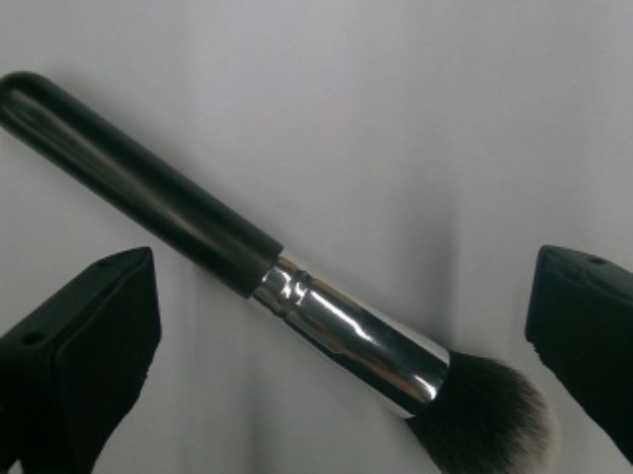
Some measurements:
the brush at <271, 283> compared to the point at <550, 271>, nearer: The point at <550, 271>.
